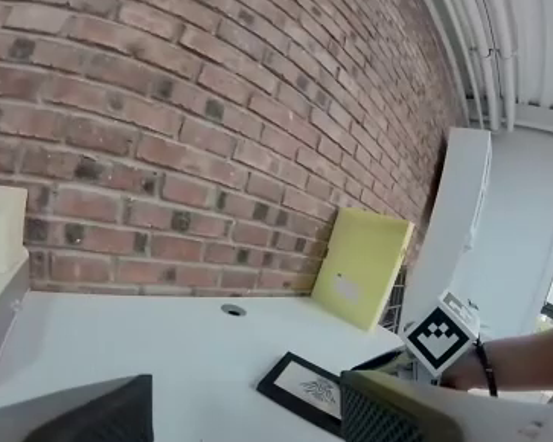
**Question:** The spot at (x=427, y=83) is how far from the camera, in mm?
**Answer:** 1132 millimeters

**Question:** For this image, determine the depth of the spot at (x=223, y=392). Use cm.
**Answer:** 22.8 centimeters

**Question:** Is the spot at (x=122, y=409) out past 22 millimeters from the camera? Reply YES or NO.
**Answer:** YES

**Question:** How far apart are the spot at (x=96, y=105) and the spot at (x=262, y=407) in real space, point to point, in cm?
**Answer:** 51.8 centimeters

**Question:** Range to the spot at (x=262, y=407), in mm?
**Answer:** 221 millimeters

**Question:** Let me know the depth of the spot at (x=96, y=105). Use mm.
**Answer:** 307 millimeters

